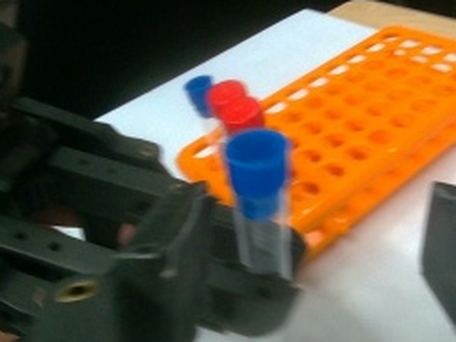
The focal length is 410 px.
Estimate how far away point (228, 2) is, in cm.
120.0
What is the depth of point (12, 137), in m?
0.14
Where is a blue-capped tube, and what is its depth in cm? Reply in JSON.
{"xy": [255, 151], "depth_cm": 9.9}
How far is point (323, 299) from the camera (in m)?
0.25
